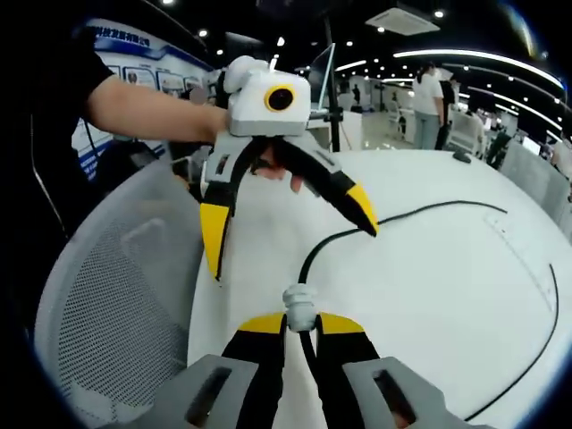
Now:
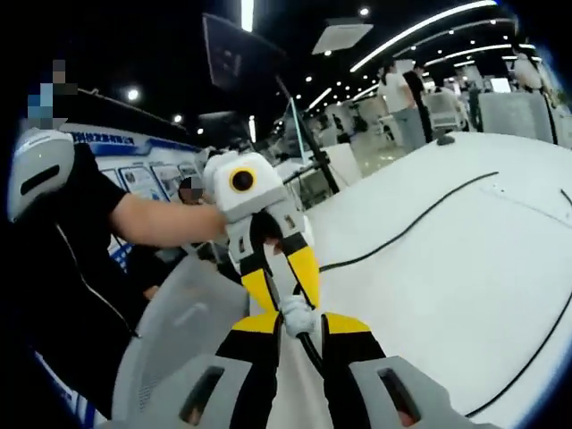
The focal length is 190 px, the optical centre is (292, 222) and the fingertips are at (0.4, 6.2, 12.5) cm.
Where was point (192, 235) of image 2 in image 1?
[170, 132]
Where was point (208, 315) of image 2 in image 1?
[165, 235]
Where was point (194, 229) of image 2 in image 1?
[175, 126]
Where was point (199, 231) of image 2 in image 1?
[181, 131]
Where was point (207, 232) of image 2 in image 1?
[190, 134]
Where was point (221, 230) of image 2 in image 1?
[208, 136]
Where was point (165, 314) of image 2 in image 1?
[112, 222]
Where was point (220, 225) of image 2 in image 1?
[209, 131]
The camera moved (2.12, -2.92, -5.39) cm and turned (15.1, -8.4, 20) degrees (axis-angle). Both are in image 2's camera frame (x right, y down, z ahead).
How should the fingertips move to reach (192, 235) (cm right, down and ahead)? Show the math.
Match in image 1: (170, 132)
Lens distortion: too large to triangulate
Estimated depth ≈ 31.4 cm
Right of the camera ≈ -18.4 cm
Down from the camera ≈ 2.4 cm
From the fingertips = (right, down, depth) - fingertips = (-18.4, 2.4, 31.4) - (0.4, 6.2, 12.5) = (-18.8, -3.8, 18.9) cm
Is that point where the fingertips would close? no
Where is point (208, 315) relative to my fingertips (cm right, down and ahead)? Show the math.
Match in image 1: (165, 235)
Lens distortion: too large to triangulate
Estimated depth ≈ 30.0 cm
Right of the camera ≈ -15.8 cm
Down from the camera ≈ 17.5 cm
From the fingertips = (right, down, depth) - fingertips = (-15.8, 17.5, 30.0) - (0.4, 6.2, 12.5) = (-16.2, 11.3, 17.5) cm
Is that point where the fingertips would close? no
